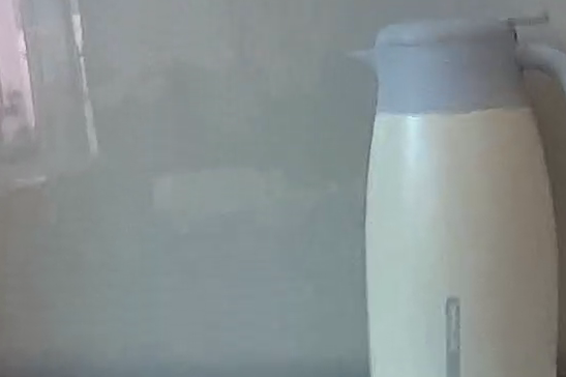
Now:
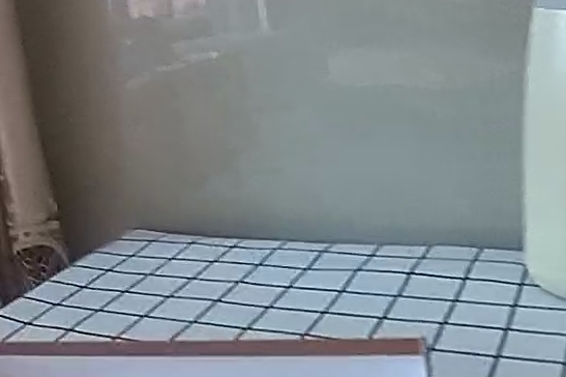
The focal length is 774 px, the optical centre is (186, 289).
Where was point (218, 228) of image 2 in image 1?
[29, 374]
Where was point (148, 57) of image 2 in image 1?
out of view
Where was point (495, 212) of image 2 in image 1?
[335, 347]
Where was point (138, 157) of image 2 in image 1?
out of view
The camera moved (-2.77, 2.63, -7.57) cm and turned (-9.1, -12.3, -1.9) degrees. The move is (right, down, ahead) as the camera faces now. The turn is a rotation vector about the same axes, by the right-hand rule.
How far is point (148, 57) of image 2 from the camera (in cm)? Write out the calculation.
Same point in image 1: out of view, so can't triangulate
Estimated depth ≈ 77.3 cm
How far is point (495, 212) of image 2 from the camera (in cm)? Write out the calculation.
Same point in image 1: (335, 347)
Lens distortion: too large to triangulate
Estimated depth ≈ 64.6 cm
